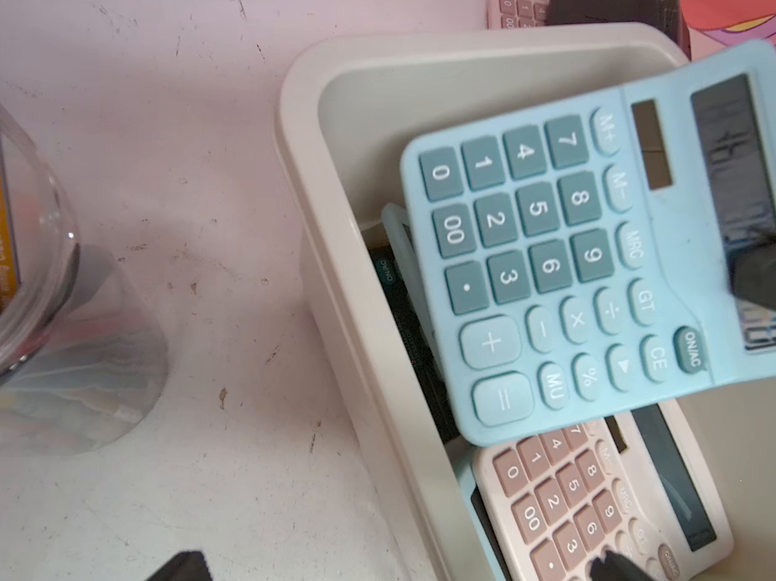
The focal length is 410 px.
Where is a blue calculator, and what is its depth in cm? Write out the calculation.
Position in the image: (600, 238)
Edges: (586, 94), (658, 401)
Size in the image = sqrt((658 - 586)^2 + (401 - 94)^2) = 315 px
Physical size ≈ 12.0 cm
Distance = focal length * physical size / size in the image = 410 * 12.0 / 315 = 15.6 cm
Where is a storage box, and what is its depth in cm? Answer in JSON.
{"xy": [297, 142], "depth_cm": 12.5}
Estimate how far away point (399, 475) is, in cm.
11.6
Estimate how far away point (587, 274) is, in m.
0.165
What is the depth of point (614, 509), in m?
0.217
